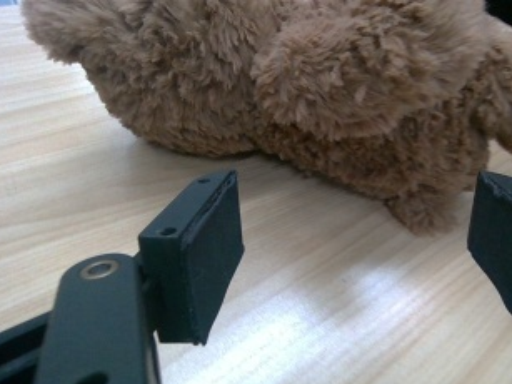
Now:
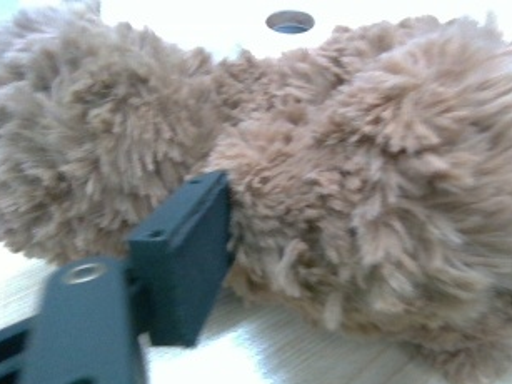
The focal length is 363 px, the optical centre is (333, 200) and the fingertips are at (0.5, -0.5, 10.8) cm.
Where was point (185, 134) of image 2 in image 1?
[257, 27]
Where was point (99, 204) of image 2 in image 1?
[200, 64]
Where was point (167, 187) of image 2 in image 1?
[242, 61]
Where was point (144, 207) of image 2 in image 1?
[227, 70]
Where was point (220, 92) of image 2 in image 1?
[275, 9]
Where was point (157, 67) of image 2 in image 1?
out of view
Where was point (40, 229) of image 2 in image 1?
[161, 77]
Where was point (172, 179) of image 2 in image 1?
[246, 55]
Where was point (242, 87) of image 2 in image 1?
[287, 9]
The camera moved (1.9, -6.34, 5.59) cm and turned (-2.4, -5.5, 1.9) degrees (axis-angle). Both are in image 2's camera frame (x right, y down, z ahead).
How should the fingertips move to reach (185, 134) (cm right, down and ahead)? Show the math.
Same point in image 1: (257, 27)
Lens distortion: small
With the camera's turn undone = (257, 27) rotated by (2.4, 5.5, -1.9) degrees = (286, 13)
Disparity in y = 13 - 134 = -121 px
Pixels from centre = 13 - 200 = -187 px
Depth = (focal length * move down - pixels from centre * move ahead) / disparity = (363 * (-6.34) - (-187) * 5.59) / (-121) = (-2301.42 - (-1045.33)) / (-121) = -1256.09 / (-121) = 10.4 cm
Right of the camera = (x - centre x) * depth / focal length = (185 - 333) * 10.4 / 363 = -4.2 cm
Down from the camera = (y - centre y) * depth / focal length = (134 - 200) * 10.4 / 363 = -1.9 cm
From the fingertips = (right, down, depth) - fingertips = (-4.2, -1.9, 10.4) - (0.5, -0.5, 10.8) = (-4.7, -1.4, -0.4) cm
Between the fingers? maybe
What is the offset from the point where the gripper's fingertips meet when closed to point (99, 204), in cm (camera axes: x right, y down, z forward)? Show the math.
Same point in image 1: (200, 64)
Lens distortion: small
With the camera's turn undone = (200, 64) rotated by (2.4, 5.5, -1.9) degrees = (232, 55)
Disparity in y = 55 - 204 = -149 px
Pixels from centre = 55 - 200 = -145 px
Depth = (focal length * move down - pixels from centre * move ahead) / disparity = (363 * (-6.34) - (-145) * 5.59) / (-149) = (-2301.42 - (-810.55)) / (-149) = -1490.87 / (-149) = 10.0 cm
Right of the camera = (x - centre x) * depth / focal length = (99 - 333) * 10.0 / 363 = -6.4 cm
Down from the camera = (y - centre y) * depth / focal length = (204 - 200) * 10.0 / 363 = 0.1 cm
From the fingertips = (right, down, depth) - fingertips = (-6.4, 0.1, 10.0) - (0.5, -0.5, 10.8) = (-6.9, 0.6, -0.8) cm
Between the fingers? no
